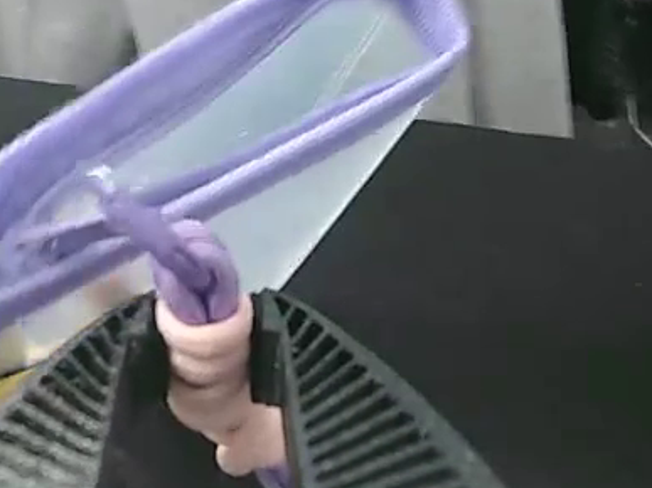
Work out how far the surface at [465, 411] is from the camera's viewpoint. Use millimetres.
about 295 mm
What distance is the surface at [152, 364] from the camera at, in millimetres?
about 122 mm
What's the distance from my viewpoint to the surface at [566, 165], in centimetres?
about 38.6 cm
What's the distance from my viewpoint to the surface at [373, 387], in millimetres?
about 109 mm
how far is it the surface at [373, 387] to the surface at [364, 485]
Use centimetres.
about 2.0 cm
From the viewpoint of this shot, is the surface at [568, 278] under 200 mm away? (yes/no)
no
